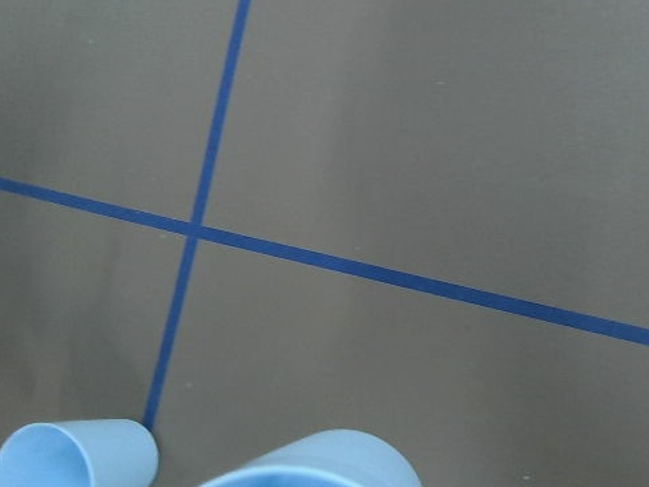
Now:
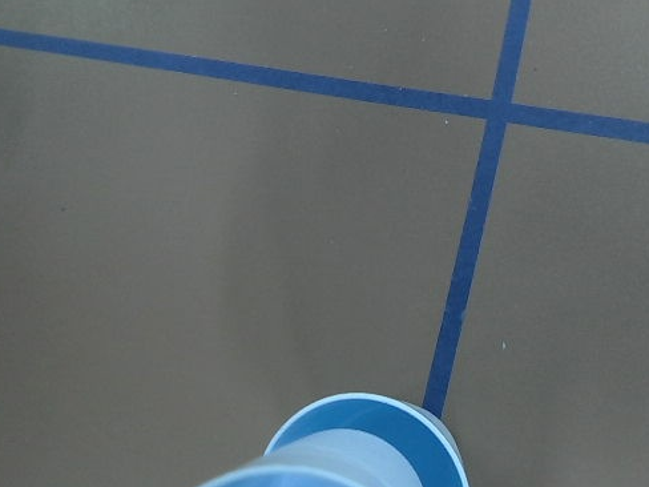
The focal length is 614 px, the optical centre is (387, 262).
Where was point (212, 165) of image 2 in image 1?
[27, 257]
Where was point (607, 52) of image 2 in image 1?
[258, 194]
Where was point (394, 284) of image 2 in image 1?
[129, 341]
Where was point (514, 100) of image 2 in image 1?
[203, 223]
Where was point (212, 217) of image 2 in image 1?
[27, 292]
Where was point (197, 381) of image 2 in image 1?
[16, 398]
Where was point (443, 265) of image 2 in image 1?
[157, 330]
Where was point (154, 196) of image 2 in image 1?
out of view
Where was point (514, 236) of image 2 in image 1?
[198, 313]
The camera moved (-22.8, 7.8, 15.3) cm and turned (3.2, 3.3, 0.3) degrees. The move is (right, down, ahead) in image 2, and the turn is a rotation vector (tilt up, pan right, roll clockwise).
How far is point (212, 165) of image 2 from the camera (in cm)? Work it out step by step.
Match in image 1: (27, 257)
Lens distortion: small
With the camera's turn undone = (27, 257) rotated by (-3.2, -3.3, -0.3) degrees = (-23, 294)
Disparity in x = -23 - 212 = -235 px
Pixels from centre = -23 - 387 = -410 px
Depth = (focal length · move right - pixels from centre · move ahead) / disparity = (614 · (-22.8) - (-410) · 15.3) / (-235) = (-13999.2 - (-6273)) / (-235) = -7726.2 / (-235) = 32.9 cm
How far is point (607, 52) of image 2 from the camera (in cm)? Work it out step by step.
Match in image 1: (258, 194)
Lens distortion: small
With the camera's turn undone = (258, 194) rotated by (-3.2, -3.3, -0.3) degrees = (221, 229)
Disparity in x = 221 - 607 = -386 px
Pixels from centre = 221 - 387 = -166 px
Depth = (focal length · move right - pixels from centre · move ahead) / disparity = (614 · (-22.8) - (-166) · 15.3) / (-386) = (-13999.2 - (-2539.8)) / (-386) = -11459.4 / (-386) = 29.7 cm
